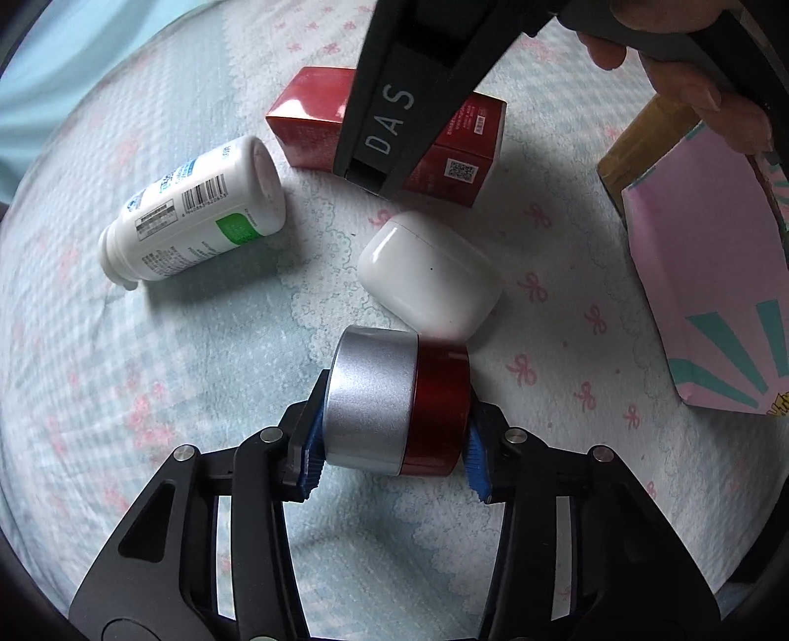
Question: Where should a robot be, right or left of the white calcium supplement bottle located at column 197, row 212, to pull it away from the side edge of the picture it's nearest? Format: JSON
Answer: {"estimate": "right"}

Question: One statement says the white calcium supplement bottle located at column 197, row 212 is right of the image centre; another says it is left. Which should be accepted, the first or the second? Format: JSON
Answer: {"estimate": "the second"}

